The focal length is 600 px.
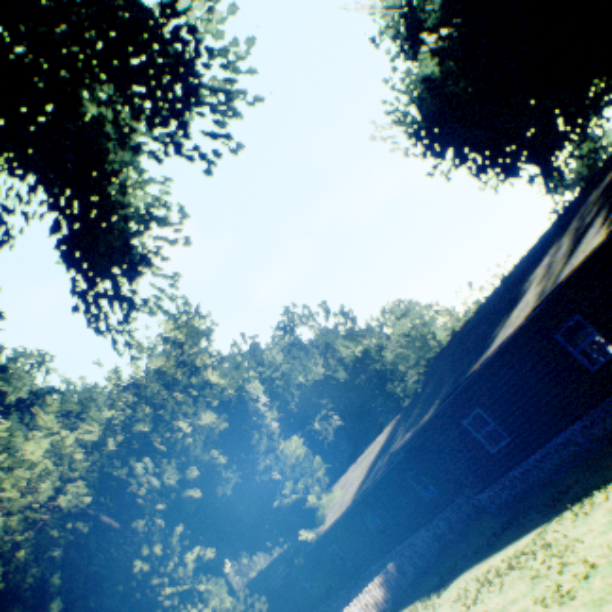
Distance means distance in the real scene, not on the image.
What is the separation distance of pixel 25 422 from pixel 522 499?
4363cm

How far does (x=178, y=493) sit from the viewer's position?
107 ft

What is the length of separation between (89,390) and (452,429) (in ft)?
99.3

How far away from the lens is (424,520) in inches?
1203

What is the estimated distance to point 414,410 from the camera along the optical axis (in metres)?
24.7

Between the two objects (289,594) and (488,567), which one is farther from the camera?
(289,594)

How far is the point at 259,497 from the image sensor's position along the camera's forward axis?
37462 mm

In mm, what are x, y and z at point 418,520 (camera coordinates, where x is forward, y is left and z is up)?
(30819, -5969, -11503)

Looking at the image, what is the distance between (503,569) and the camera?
47.6 ft

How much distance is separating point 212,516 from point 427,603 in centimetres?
2313

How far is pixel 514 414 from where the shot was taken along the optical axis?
20.8 metres

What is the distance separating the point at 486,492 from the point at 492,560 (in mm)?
6057

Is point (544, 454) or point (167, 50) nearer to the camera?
point (167, 50)

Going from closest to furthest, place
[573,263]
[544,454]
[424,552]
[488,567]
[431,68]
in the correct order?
[488,567], [573,263], [544,454], [424,552], [431,68]

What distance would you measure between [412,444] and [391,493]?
508 centimetres

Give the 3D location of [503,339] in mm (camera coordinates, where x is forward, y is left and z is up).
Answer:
(18918, -6056, -1174)

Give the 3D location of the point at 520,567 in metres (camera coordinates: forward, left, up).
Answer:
(13.29, -4.95, -6.08)

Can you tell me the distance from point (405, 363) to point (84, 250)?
139 feet

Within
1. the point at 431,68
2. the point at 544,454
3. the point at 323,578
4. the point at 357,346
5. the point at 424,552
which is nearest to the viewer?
the point at 544,454

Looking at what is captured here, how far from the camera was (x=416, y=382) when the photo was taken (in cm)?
5729

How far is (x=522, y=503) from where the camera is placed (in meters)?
21.2

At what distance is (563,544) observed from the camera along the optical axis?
40.8 ft

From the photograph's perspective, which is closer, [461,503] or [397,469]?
[461,503]
